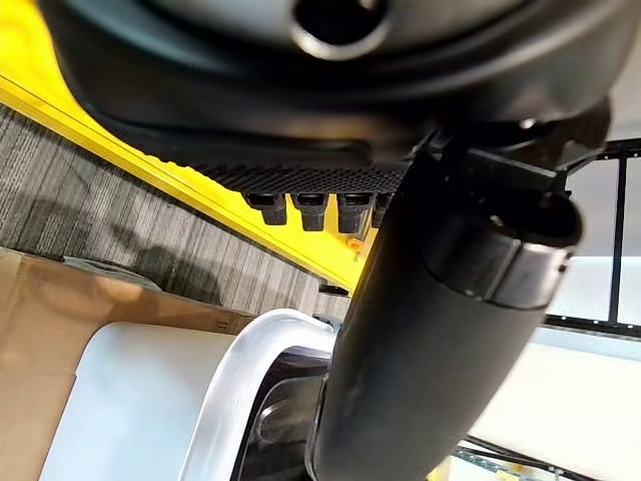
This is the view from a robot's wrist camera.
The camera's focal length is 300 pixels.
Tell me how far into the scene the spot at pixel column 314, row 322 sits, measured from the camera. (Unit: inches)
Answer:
About 11 inches
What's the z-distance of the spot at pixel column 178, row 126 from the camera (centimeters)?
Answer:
About 6 centimeters
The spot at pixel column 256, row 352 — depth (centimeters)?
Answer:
About 23 centimeters
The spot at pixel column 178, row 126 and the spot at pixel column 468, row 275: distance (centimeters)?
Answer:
About 6 centimeters
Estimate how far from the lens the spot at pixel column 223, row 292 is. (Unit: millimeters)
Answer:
About 724 millimeters
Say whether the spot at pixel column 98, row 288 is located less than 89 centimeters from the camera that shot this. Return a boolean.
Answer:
True
